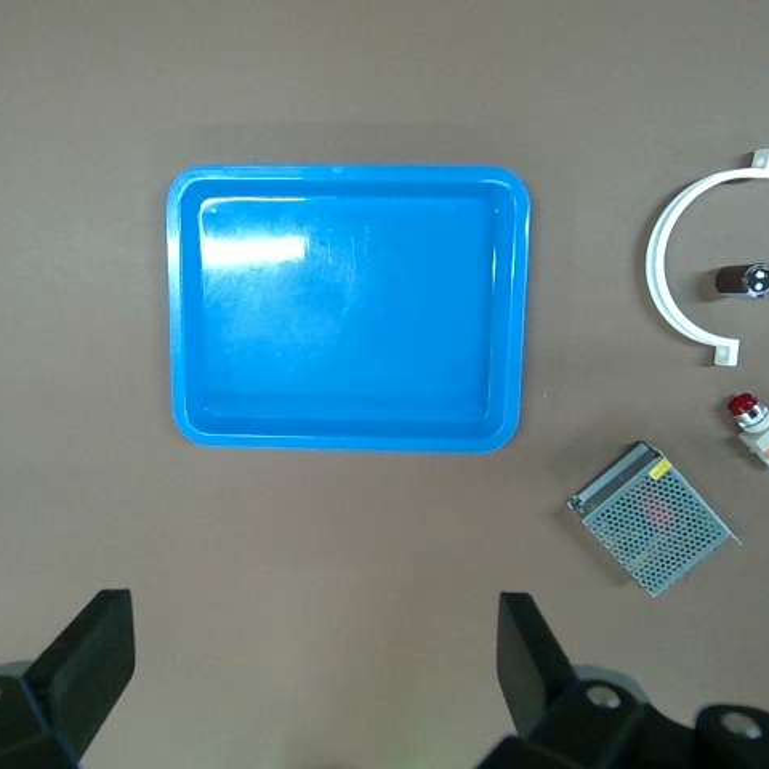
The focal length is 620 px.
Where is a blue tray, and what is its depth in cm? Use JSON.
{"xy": [346, 297], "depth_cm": 60.8}
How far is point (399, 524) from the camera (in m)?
0.645
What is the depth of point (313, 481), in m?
0.640
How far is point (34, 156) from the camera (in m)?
0.597
